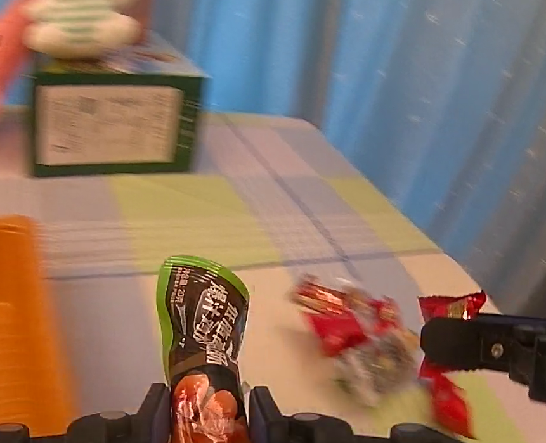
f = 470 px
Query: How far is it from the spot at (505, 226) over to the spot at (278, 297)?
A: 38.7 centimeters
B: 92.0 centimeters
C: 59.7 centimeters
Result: B
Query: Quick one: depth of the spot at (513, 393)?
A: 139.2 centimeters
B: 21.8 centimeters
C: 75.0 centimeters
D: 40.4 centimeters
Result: D
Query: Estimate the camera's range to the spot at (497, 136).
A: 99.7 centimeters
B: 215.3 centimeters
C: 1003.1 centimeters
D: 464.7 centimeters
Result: A
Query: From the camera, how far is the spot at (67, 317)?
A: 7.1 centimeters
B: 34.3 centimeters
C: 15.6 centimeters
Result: B
